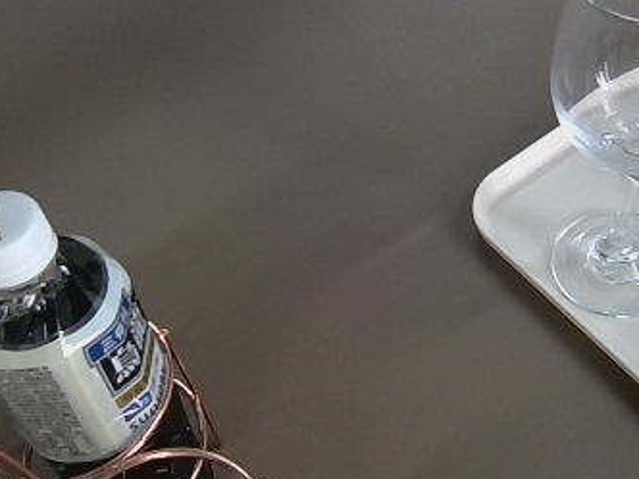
What distance separates the surface at x=204, y=368 from the camera? Reply in plain English. -> Around 493 millimeters.
The surface at x=507, y=429 nearer to the lens than the surface at x=255, y=264? Yes or no? -> Yes.
Need the closer of the surface at x=568, y=222 and the surface at x=139, y=197 to the camera. Reply in plain English. -> the surface at x=568, y=222
How far do you reckon the surface at x=568, y=222 is from the surface at x=547, y=247? Reply in plain English. -> It comes to 21 millimeters.
Find the distance between the surface at x=204, y=337 and the camera. Reply in plain English. -> 505 millimeters or so.
